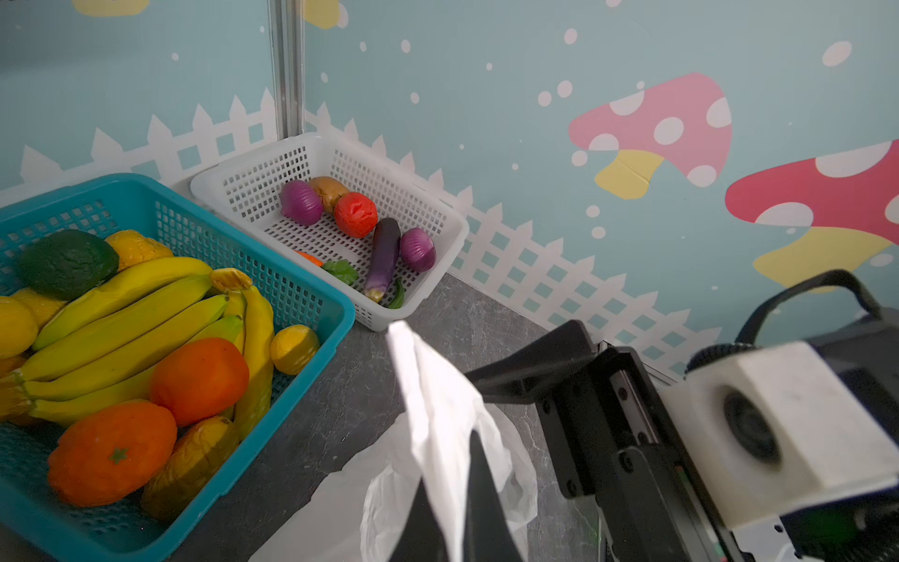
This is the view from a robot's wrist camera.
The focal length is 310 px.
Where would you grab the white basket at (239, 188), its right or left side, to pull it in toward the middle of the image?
right

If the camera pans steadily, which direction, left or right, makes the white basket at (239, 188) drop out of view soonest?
right

